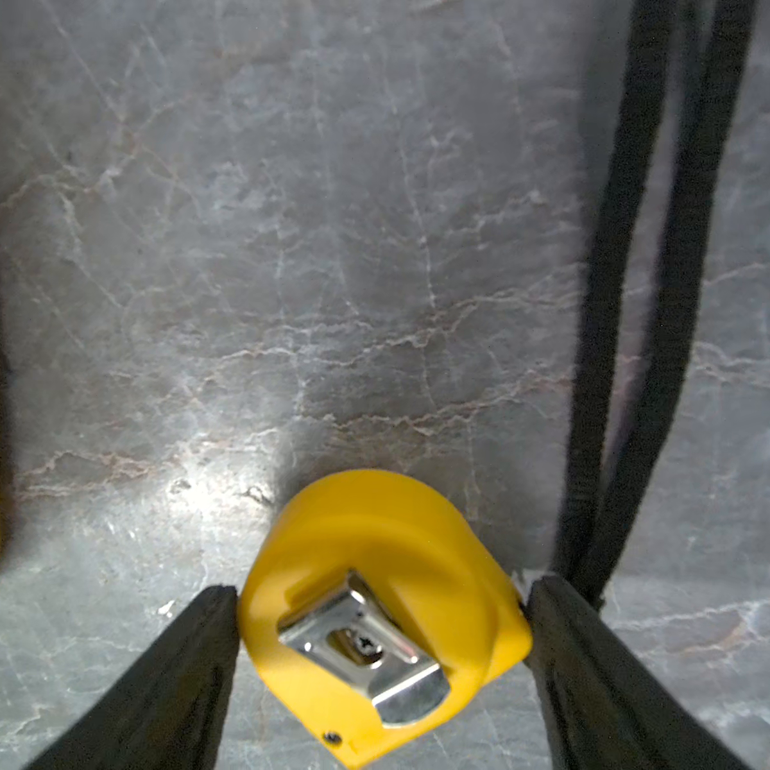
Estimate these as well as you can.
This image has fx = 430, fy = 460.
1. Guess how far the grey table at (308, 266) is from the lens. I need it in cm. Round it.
It's 9cm away.
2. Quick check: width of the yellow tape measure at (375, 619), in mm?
Around 52mm, I'd say.
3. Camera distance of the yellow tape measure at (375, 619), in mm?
It's 80mm away.
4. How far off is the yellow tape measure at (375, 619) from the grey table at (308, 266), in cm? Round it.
That's roughly 7cm.
